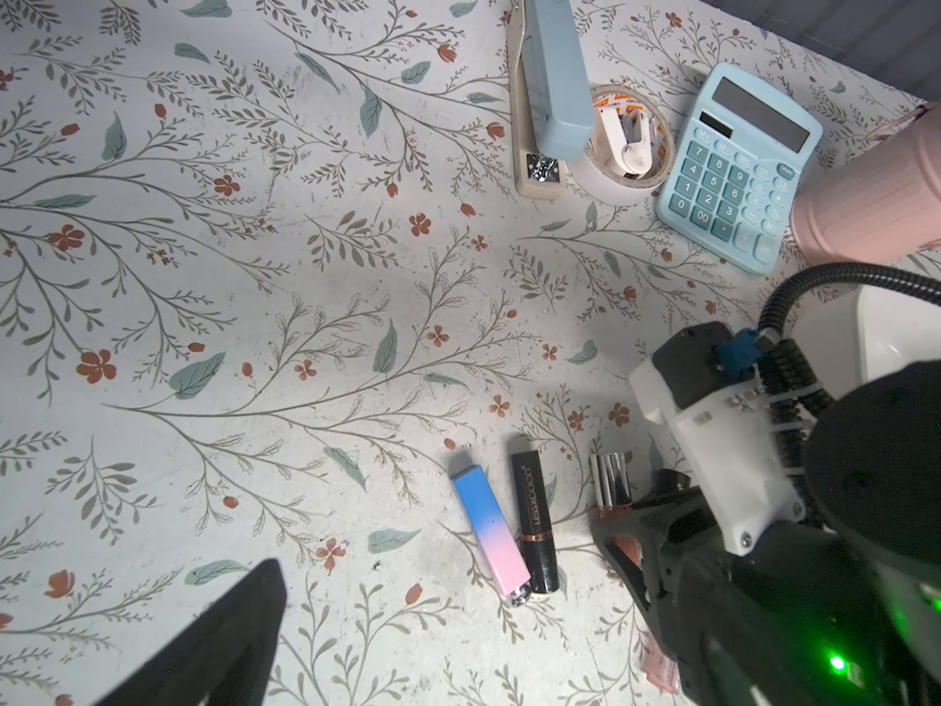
### Once the picture is rotated 180 degrees, which would have the larger top-origin y pixel value, the light blue calculator at pixel column 750, row 136 or the gloss tube at pixel column 491, row 530?
the light blue calculator

### If a tag for the gripper must sit beside it facing away from the pink pen cup at pixel column 903, row 202, should it go on the gripper's left or right side?
left

### If someone behind the camera can't find the stapler at pixel column 550, row 94, should I say check to the left or right of the light blue calculator at pixel column 750, row 136?
left

### Moving sideways at a steady speed, the light blue calculator at pixel column 750, row 136 would exit the picture slowest by heading which way, right or left?
left

### Cutting away the image from the bottom up, is the light blue calculator at pixel column 750, row 136 gone before the gloss tube at pixel column 491, row 530?
no

### Suppose the pink pen cup at pixel column 903, row 202 and the gloss tube at pixel column 491, row 530 swapped spots. In the image, which side of the pink pen cup at pixel column 903, row 202 would the gloss tube at pixel column 491, row 530 then be on: left or right?
right

